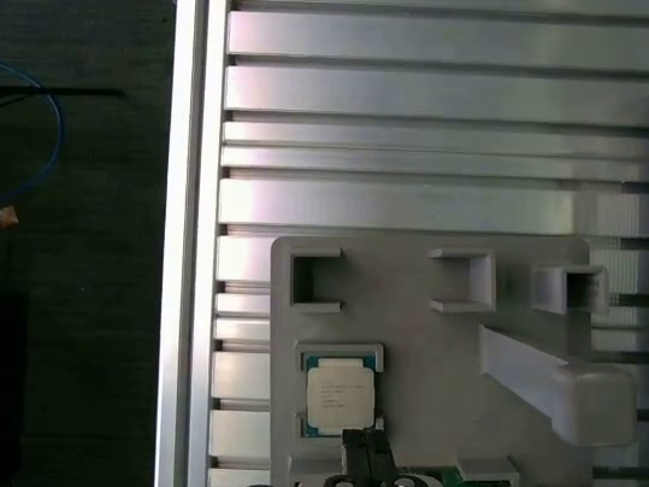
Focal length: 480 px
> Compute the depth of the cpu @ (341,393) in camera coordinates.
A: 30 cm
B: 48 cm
A
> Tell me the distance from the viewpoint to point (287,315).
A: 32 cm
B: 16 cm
A
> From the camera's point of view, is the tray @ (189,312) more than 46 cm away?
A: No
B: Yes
A
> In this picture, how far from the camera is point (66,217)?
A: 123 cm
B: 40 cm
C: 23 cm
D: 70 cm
A
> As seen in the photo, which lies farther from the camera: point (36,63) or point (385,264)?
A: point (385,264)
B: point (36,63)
B
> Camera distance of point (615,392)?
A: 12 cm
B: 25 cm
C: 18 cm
C
